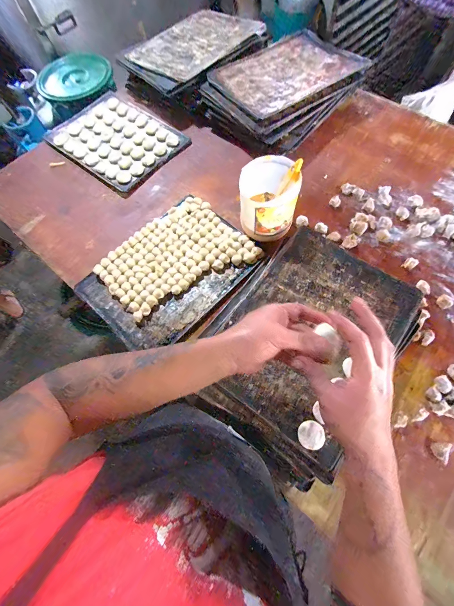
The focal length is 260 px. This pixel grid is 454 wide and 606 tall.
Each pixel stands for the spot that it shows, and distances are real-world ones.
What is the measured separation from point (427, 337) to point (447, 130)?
2.593ft

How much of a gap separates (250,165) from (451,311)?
2.001 feet

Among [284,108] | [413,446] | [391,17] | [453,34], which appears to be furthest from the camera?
[391,17]

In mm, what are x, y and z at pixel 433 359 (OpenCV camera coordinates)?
(469, 127, 600)

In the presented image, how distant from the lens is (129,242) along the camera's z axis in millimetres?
756

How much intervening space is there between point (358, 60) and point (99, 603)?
137.5cm

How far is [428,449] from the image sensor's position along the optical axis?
52.9 centimetres

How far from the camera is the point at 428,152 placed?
2.819ft

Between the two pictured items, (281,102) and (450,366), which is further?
(281,102)

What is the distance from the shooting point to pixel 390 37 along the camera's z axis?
1391 millimetres

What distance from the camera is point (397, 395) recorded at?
576 millimetres

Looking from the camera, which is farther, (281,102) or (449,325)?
(281,102)

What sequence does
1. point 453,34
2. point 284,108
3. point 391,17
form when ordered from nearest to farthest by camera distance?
point 284,108
point 453,34
point 391,17

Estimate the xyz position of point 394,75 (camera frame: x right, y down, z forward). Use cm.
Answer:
(90.0, -122.3, 142.4)

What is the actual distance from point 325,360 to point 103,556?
0.881ft

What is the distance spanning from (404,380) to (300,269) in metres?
0.337

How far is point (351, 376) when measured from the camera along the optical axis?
309 mm

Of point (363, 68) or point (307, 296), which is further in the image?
point (363, 68)

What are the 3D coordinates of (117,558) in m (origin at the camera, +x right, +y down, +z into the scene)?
(-0.073, 0.170, 0.177)

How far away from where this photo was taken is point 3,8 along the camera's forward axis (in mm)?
1640

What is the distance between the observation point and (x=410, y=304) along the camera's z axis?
2.066ft

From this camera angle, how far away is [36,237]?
2.603 feet

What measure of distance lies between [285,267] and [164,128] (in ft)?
2.371
